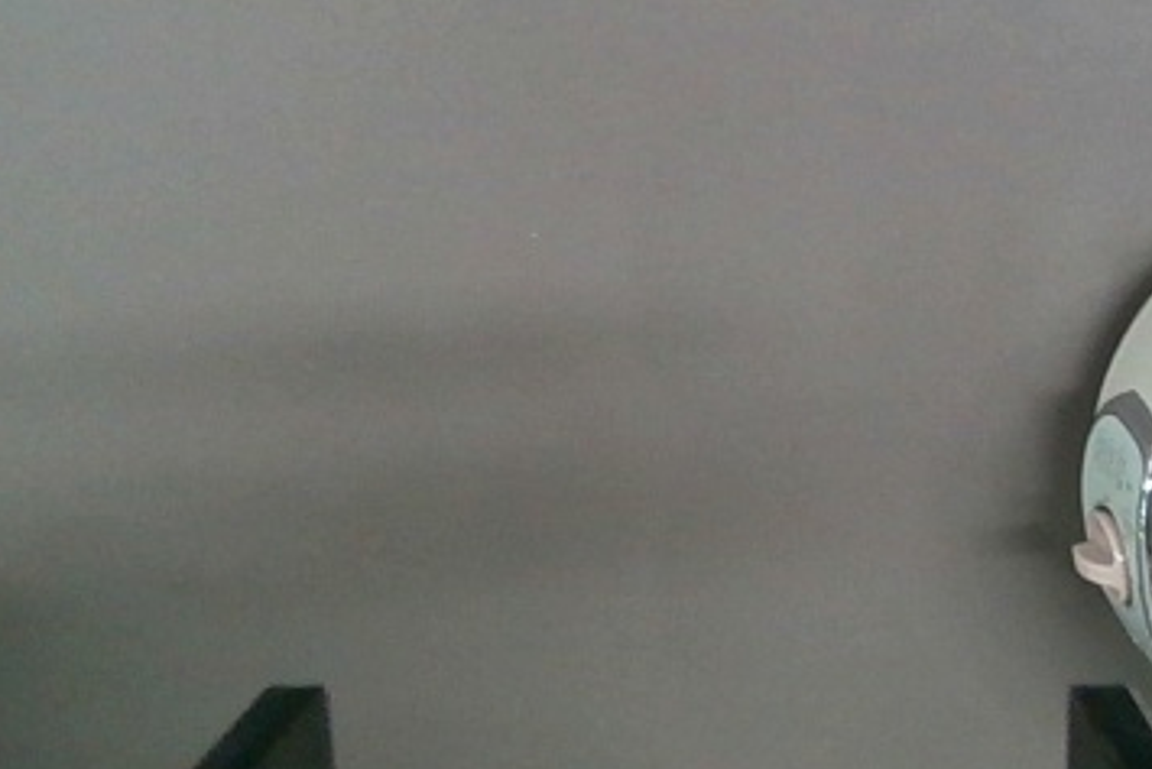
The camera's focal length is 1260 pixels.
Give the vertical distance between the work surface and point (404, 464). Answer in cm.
0.0 centimeters
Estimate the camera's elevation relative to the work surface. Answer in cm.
55.2 centimeters
